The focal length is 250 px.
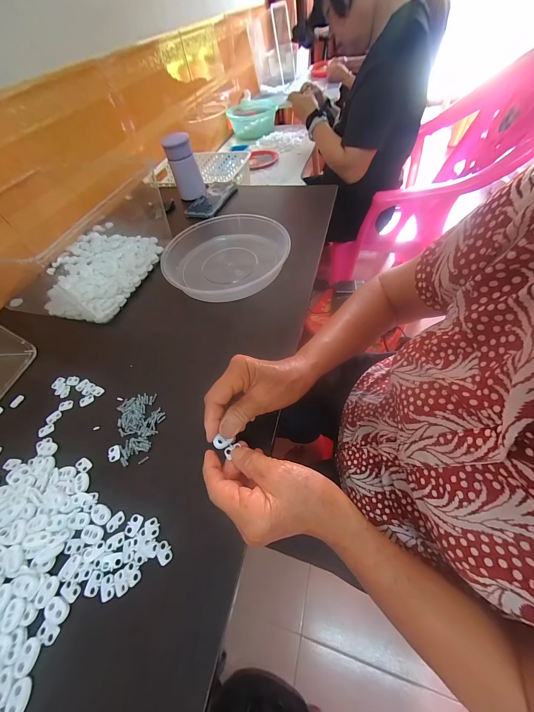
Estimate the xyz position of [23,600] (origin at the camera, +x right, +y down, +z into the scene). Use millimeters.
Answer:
(-222, 223, 229)

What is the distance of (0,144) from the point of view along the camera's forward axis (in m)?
0.480

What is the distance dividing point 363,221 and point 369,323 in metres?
0.804

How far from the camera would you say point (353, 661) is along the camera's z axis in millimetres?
697

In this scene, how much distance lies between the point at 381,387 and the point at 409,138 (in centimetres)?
116.4

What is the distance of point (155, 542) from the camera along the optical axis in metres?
0.248

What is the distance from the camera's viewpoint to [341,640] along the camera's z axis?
0.724 m

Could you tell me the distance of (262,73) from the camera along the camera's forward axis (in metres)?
1.765

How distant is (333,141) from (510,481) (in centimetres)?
104.6

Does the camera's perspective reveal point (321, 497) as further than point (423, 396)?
No

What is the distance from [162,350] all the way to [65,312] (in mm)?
216

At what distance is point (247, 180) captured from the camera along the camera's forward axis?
0.880m

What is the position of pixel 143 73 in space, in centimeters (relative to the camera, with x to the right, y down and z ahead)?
(-39.9, -91.7, 81.5)

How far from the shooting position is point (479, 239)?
0.666ft

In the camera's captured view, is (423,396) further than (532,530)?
Yes

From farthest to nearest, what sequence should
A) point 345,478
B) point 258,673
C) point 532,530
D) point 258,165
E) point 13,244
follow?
point 258,165
point 258,673
point 13,244
point 345,478
point 532,530

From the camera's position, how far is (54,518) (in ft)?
0.869

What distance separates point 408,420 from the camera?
241 millimetres

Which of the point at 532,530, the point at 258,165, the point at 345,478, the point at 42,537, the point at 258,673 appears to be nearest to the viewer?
the point at 532,530

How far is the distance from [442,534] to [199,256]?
53.5 cm

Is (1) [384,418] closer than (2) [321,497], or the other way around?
(2) [321,497]

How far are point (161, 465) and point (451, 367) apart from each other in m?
0.320

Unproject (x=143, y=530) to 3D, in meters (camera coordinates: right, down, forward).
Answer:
(-0.126, 0.177, 0.255)
